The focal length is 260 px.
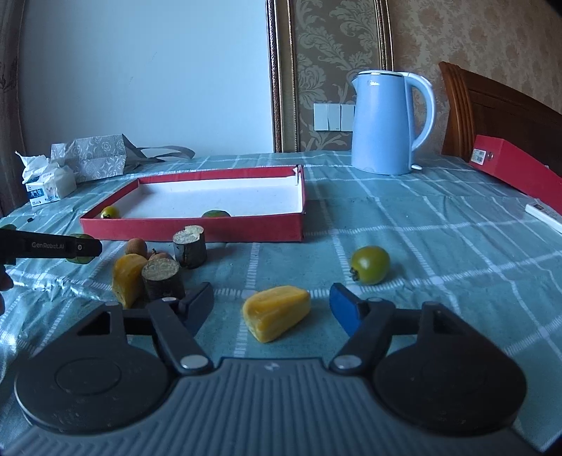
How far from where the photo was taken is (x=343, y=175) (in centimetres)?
51.4

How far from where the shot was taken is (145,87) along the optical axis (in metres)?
0.772

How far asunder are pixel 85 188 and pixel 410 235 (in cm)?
73.3

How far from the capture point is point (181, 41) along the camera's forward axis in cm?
70.3

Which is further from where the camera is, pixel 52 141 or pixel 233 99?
pixel 52 141

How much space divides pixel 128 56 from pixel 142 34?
98 millimetres

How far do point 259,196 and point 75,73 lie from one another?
1042 mm

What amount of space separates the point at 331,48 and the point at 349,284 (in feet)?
2.506

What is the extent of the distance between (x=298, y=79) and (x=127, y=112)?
627 mm

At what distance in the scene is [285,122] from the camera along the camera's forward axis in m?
0.772

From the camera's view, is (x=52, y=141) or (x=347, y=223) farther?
(x=52, y=141)

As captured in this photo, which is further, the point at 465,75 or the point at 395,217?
the point at 465,75

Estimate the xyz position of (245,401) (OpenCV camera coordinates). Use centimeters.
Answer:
(-0.5, 3.6, 4.4)

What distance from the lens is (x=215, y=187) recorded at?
17.80 inches

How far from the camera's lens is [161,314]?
0.265ft

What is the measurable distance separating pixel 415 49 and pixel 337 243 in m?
0.894

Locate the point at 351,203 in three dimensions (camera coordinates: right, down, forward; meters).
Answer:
(0.120, -0.029, 0.380)

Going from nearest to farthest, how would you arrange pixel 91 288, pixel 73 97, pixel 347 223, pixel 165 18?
pixel 91 288 < pixel 347 223 < pixel 165 18 < pixel 73 97

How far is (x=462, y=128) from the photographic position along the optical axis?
687 mm

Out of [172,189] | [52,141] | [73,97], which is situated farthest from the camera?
[52,141]

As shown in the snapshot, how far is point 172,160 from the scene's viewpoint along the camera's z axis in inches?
28.87

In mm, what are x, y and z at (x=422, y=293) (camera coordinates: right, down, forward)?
(132, 62, 195)

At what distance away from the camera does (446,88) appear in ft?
2.310
